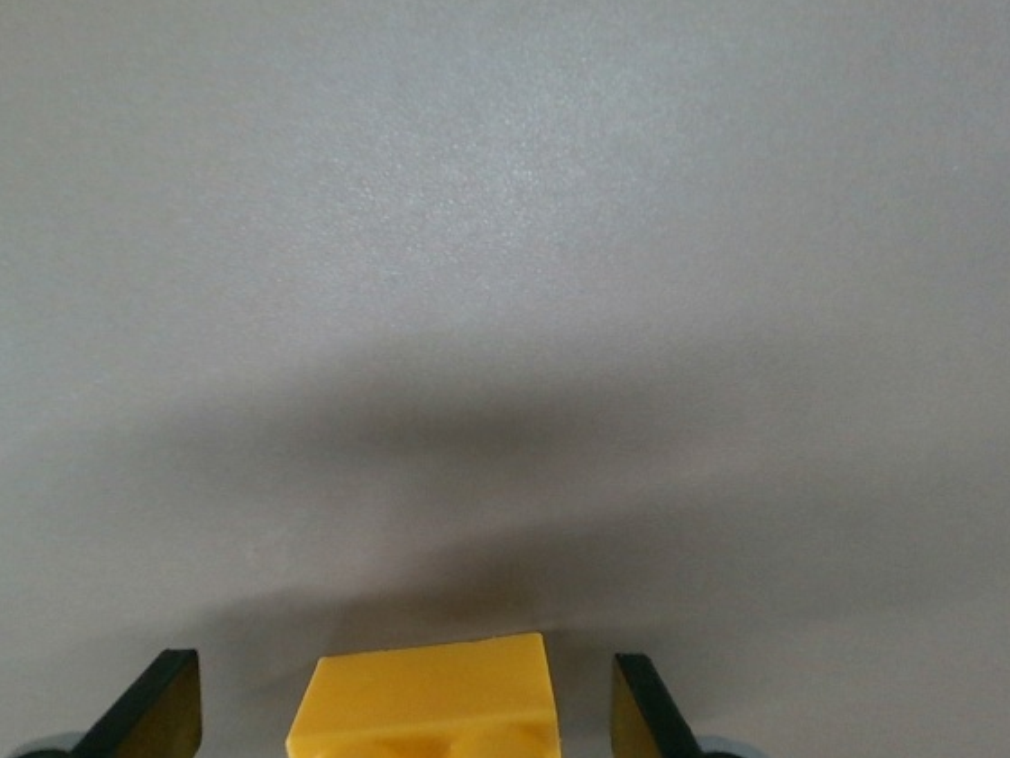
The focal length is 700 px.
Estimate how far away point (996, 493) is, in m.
0.182
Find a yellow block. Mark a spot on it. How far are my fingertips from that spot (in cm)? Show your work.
Where the fingertips would meet: at (409, 669), depth ≈ 16.4 cm
Yellow block: at (424, 739), depth ≈ 15.8 cm
Forward = object depth - fingertip depth = 15.8 - 16.4 = -0.6 cm
Right of the fingertips ≈ 0.4 cm
Down from the fingertips ≈ 1.4 cm
Distance = sqrt(forward^2 + right^2 + down^2) = sqrt((-0.6)^2 + 0.4^2 + 1.4^2) = 1.6 cm
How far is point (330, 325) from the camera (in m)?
0.178
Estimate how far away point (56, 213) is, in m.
0.174
